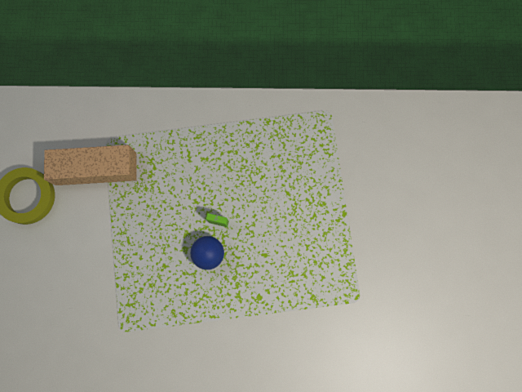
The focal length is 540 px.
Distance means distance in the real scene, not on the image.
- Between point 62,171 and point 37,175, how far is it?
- 8 centimeters
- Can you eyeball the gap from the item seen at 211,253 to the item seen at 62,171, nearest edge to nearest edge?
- 18 centimeters
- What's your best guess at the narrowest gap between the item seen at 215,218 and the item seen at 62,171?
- 17 centimeters
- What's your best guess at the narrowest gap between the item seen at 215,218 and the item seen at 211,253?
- 3 centimeters
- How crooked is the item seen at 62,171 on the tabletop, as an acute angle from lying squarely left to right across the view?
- 3°
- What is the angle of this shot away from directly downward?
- 10°
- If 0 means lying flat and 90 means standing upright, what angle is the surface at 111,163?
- 0°
